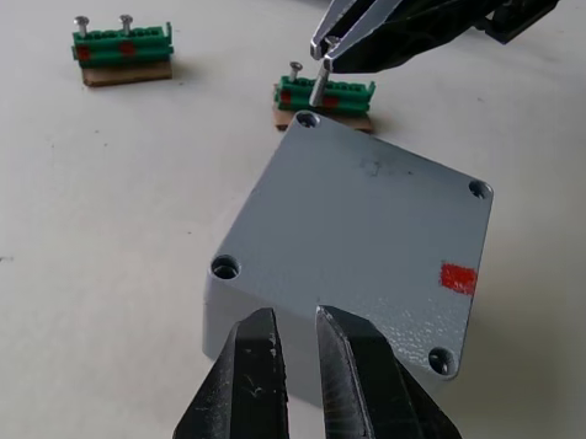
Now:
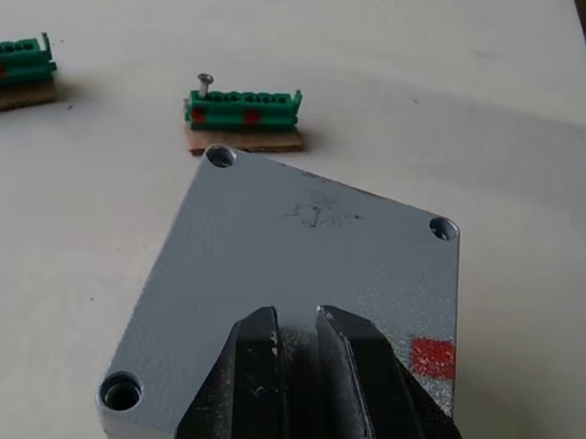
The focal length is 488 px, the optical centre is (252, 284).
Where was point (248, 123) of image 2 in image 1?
[327, 106]
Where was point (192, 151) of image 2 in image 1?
[278, 126]
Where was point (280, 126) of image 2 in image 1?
[353, 111]
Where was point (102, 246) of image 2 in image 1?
[200, 194]
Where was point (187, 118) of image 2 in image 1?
[276, 99]
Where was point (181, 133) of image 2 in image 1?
[270, 111]
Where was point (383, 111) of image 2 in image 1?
[448, 106]
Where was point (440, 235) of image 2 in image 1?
[477, 195]
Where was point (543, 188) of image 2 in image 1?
out of view
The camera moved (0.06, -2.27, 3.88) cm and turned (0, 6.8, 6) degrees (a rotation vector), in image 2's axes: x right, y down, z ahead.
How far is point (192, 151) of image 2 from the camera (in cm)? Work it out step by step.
Match in image 1: (278, 126)
Lens distortion: small
With the camera's turn undone = (278, 126) rotated by (0, -6.8, -6) degrees = (203, 127)
Shift in y = 127 - 151 = -24 px
Pixels from centre = 127 - 284 = -157 px
Depth = (focal length * move down - pixels from centre * move ahead) / shift = (488 * (-2.27) - (-157) * 3.88) / (-24) = (-1107.76 - (-609.16)) / (-24) = -498.6 / (-24) = 20.8 cm
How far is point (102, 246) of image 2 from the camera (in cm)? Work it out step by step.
Match in image 1: (200, 194)
Lens distortion: small
With the camera's turn undone = (200, 194) rotated by (0, -6.8, -6) degrees = (131, 201)
Shift in y = 201 - 246 = -45 px
Pixels from centre = 201 - 284 = -83 px
Depth = (focal length * move down - pixels from centre * move ahead) / shift = (488 * (-2.27) - (-83) * 3.88) / (-45) = (-1107.76 - (-322.04)) / (-45) = -785.72 / (-45) = 17.5 cm
